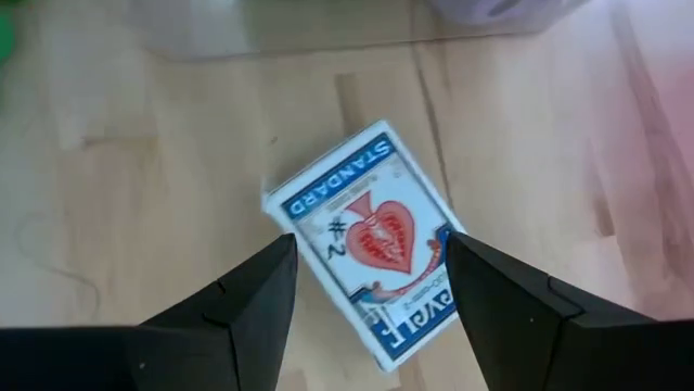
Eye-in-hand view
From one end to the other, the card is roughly 9.9 centimeters.
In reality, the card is 6.8 centimeters wide.
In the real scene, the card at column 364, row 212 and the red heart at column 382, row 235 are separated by 1.3 centimeters, point to point.
